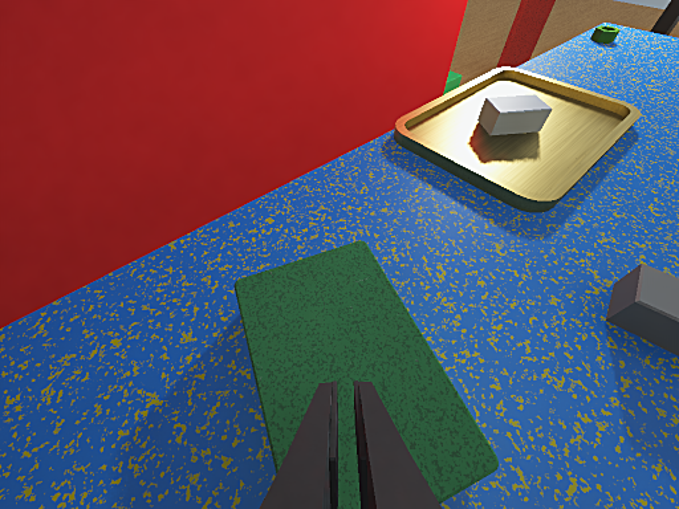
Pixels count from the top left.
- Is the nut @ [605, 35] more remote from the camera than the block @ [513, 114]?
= Yes
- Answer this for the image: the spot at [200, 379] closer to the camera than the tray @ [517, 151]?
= Yes
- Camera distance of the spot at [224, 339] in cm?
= 15.1
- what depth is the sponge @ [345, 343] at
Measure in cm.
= 12.4
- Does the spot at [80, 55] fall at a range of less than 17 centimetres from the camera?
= No
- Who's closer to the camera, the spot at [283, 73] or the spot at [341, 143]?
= spot at [283, 73]
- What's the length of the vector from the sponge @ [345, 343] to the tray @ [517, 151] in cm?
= 22.7
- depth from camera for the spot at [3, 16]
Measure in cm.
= 25.0
